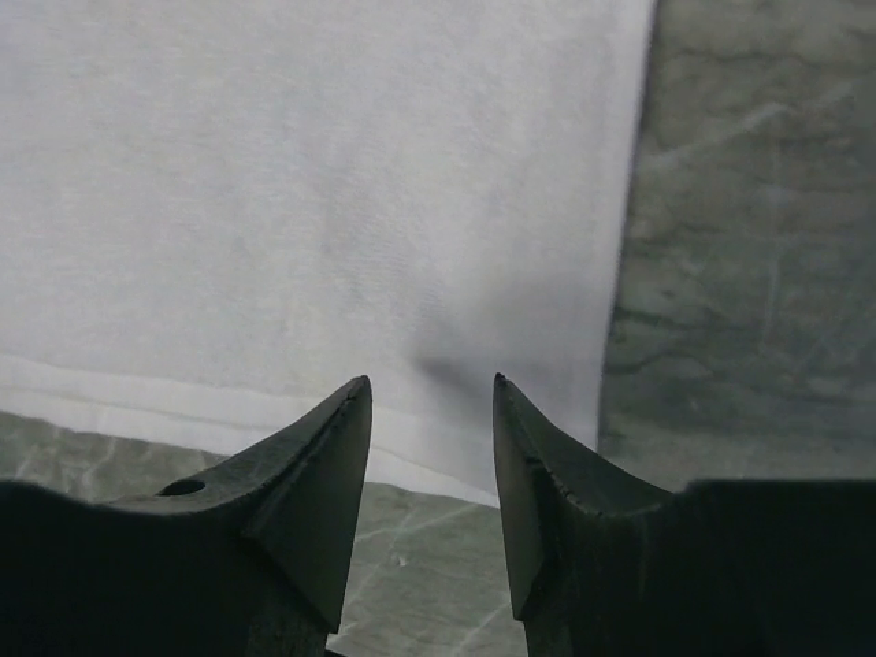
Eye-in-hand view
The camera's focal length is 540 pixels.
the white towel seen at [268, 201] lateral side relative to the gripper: Left
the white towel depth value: 17.6 centimeters
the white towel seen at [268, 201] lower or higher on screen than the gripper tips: Higher
